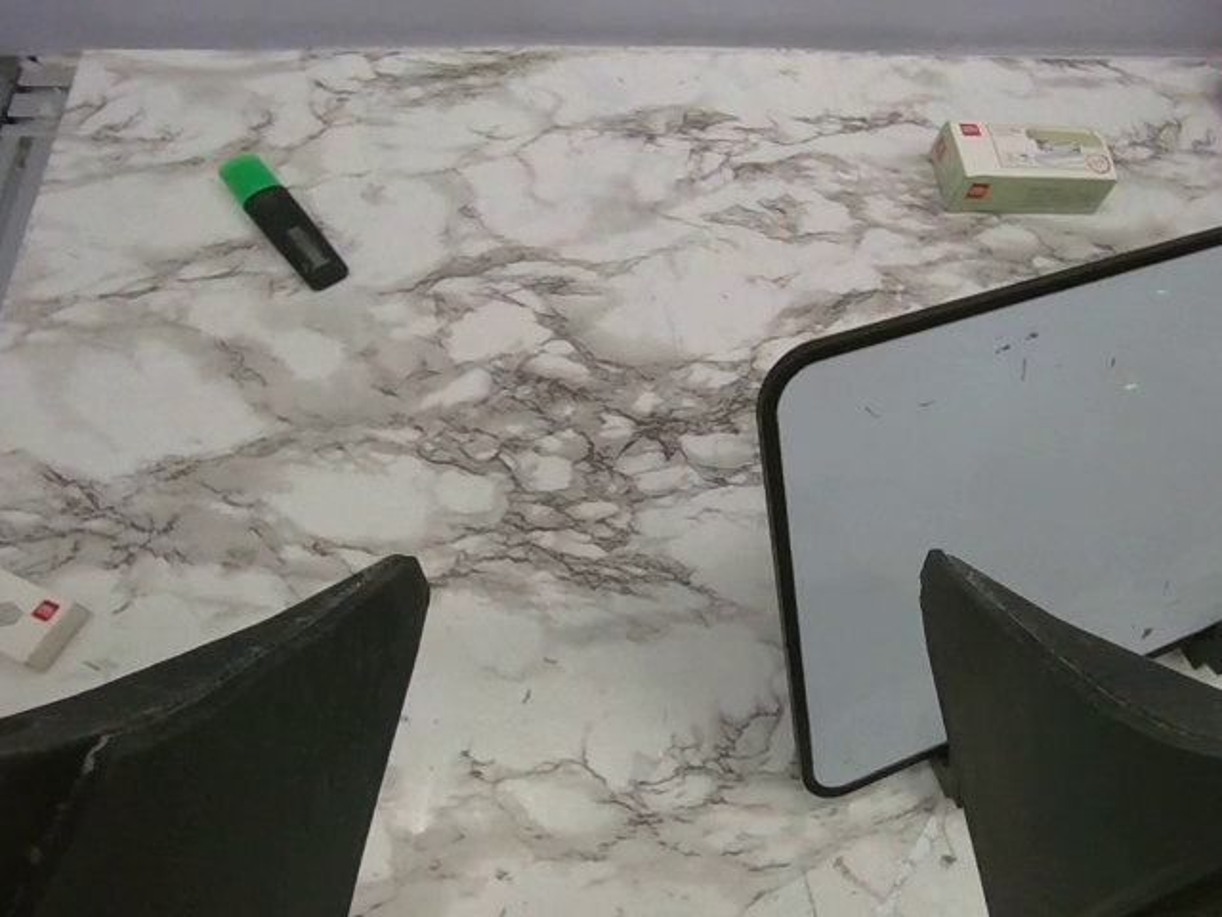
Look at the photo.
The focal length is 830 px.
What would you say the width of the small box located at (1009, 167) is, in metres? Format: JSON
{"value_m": 0.056}
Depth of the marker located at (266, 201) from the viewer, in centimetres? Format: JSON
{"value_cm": 48.2}
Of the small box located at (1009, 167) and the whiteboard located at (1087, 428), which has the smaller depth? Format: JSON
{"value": "whiteboard"}
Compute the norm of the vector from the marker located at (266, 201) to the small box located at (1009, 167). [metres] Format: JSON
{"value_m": 0.464}
